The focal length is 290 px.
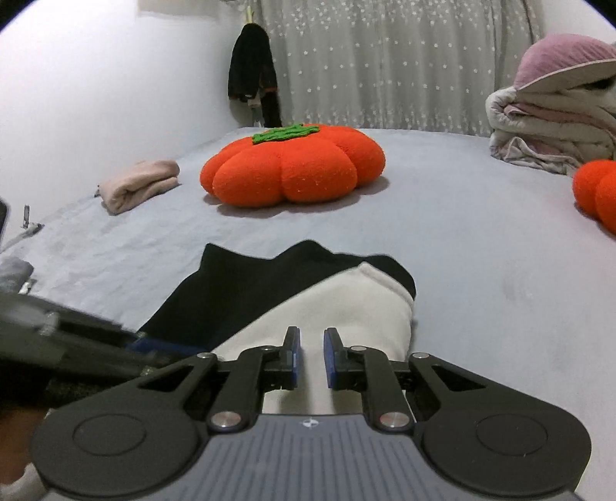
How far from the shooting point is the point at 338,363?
3.83 inches

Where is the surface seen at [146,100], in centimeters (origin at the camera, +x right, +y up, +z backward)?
(-115.2, 118.1, -153.6)

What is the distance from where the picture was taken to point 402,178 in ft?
1.855

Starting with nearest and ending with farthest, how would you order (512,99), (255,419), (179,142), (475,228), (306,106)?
1. (255,419)
2. (475,228)
3. (512,99)
4. (179,142)
5. (306,106)

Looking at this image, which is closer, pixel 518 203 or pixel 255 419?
pixel 255 419

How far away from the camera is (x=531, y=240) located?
313mm

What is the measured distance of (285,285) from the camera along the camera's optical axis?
19.6 centimetres

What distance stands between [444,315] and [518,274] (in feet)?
0.398

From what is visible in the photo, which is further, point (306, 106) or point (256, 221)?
point (306, 106)

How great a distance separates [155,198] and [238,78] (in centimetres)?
203.2

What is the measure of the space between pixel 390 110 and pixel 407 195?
192.5cm

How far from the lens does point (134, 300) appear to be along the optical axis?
300 mm

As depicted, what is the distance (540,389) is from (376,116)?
237.6 cm

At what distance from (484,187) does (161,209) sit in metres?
0.691

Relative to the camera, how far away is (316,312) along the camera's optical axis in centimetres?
17.3

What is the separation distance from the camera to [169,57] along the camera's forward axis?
5.116 feet

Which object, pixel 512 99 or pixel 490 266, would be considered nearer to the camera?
pixel 490 266

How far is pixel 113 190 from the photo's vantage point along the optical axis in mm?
612

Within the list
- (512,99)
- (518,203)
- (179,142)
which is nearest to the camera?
(518,203)

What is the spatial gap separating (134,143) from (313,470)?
2132 millimetres

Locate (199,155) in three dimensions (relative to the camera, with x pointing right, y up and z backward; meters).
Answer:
(-0.483, 0.491, -1.130)

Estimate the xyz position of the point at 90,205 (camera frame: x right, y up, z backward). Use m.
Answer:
(-0.782, 0.224, -0.790)

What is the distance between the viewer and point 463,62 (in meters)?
1.526
